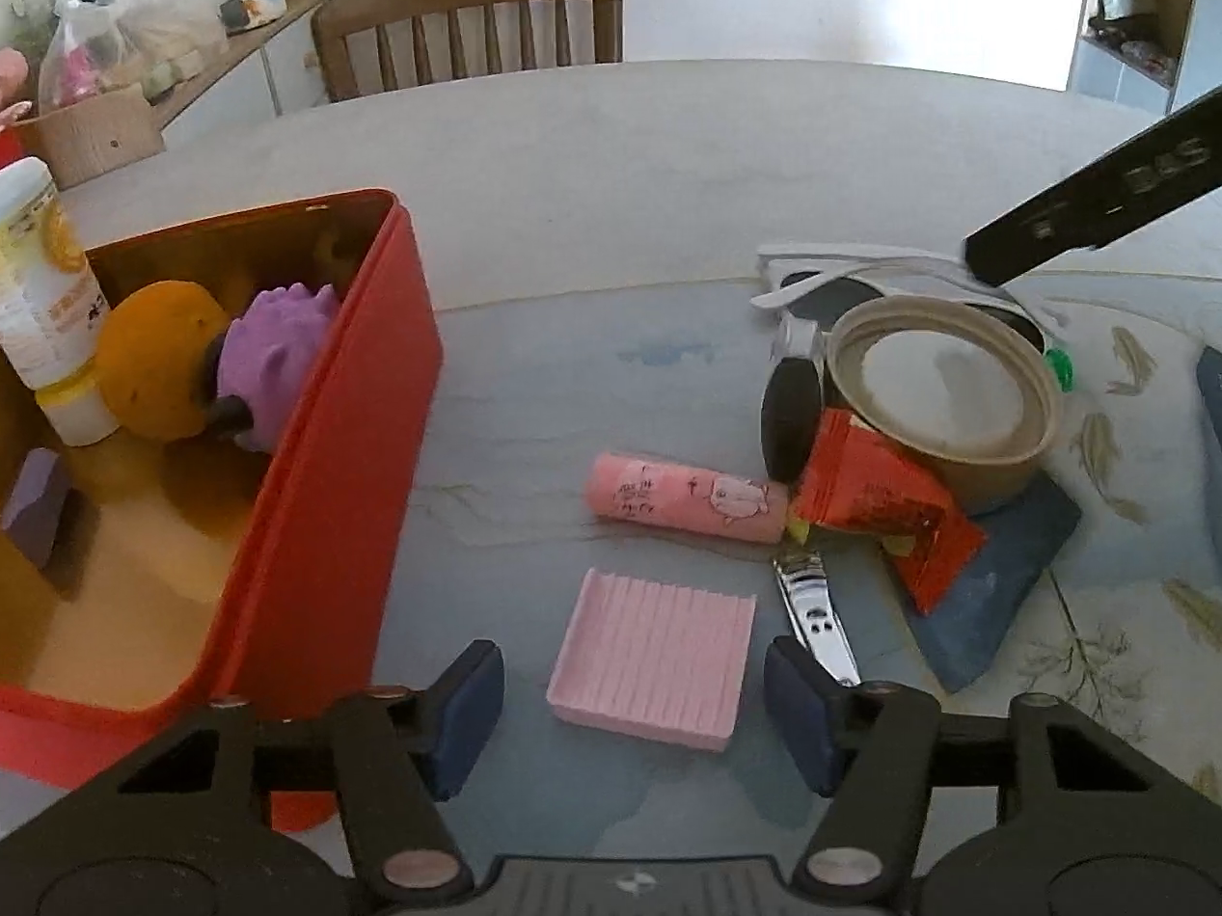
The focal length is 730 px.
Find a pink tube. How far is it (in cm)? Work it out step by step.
Location: (688, 499)
Endpoints: (587, 483), (788, 516)
Apparent span = √((788 − 587)² + (516 − 483)²) = 204 px
True span ≈ 5.3 cm
Distance = focal length × true span ÷ apparent span = 730 × 5.3 ÷ 204 = 19.0 cm
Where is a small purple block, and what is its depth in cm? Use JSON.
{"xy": [40, 507], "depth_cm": 18.0}
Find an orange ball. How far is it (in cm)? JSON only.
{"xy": [160, 372], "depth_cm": 18.7}
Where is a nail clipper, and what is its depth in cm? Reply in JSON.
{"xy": [813, 613], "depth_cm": 17.0}
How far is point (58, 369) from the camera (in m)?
0.192
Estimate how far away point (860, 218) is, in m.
0.306
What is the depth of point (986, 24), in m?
0.980
